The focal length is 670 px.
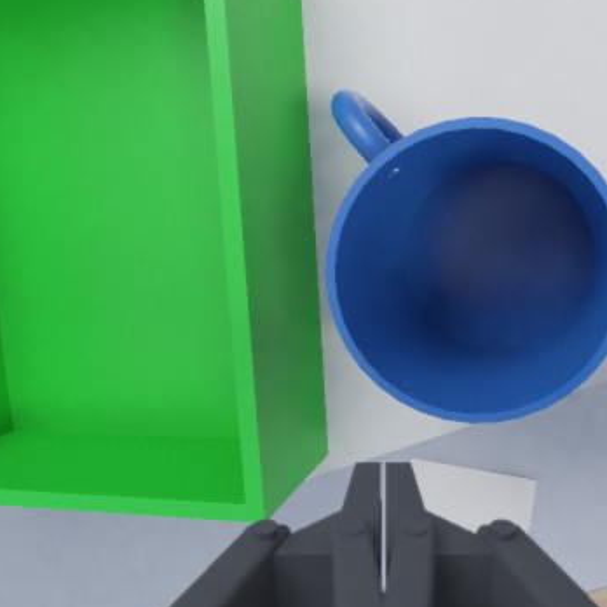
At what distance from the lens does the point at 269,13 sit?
279 millimetres

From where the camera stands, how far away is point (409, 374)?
22.3cm

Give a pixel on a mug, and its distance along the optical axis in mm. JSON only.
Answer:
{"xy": [475, 264], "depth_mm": 298}

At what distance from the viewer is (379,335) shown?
23.3cm

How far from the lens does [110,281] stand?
36.5cm

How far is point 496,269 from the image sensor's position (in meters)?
0.29

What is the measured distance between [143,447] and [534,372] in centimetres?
20.8

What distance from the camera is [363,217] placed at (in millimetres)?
223

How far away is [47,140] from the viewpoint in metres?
0.37

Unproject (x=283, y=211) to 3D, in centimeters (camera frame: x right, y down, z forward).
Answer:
(-0.8, -3.9, 28.8)

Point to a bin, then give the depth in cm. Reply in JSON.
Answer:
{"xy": [98, 189], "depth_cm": 36.1}

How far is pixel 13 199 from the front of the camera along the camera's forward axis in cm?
38.0

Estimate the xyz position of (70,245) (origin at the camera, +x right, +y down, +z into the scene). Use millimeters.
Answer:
(-122, -30, 371)
